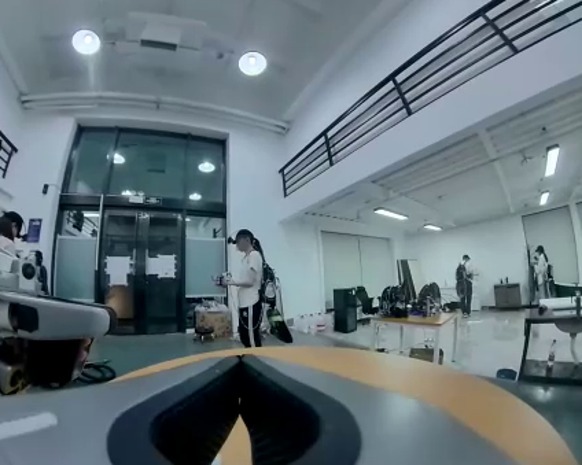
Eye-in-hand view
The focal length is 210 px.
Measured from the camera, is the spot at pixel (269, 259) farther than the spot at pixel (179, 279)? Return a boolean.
True
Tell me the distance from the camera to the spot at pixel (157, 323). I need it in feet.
8.9 feet
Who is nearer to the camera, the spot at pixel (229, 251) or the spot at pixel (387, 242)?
The spot at pixel (229, 251)
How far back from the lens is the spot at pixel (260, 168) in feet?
13.0 feet
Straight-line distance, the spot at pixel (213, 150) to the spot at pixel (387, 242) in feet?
16.0 feet
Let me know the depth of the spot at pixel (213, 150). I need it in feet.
12.6 feet
